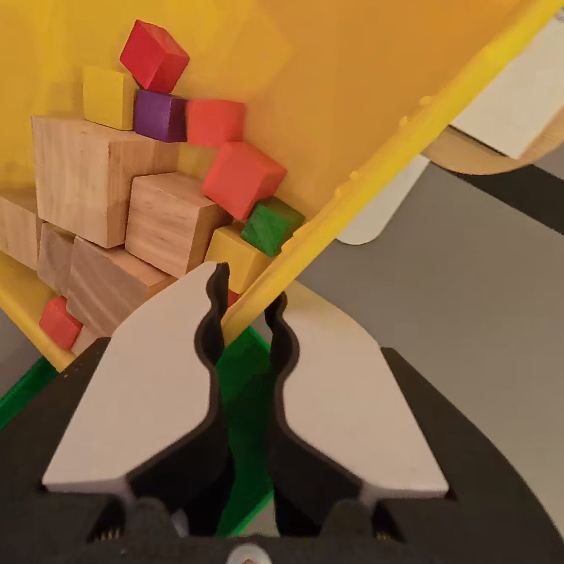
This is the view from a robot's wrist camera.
The camera depth at the spot at pixel (35, 106) is 9 inches.
The camera depth at the spot at pixel (458, 226) is 16 inches.
The camera depth at the spot at pixel (195, 96) is 8 inches.
The camera depth at the spot at pixel (65, 227) is 8 inches.
The camera depth at the spot at pixel (529, 191) is 16 inches.
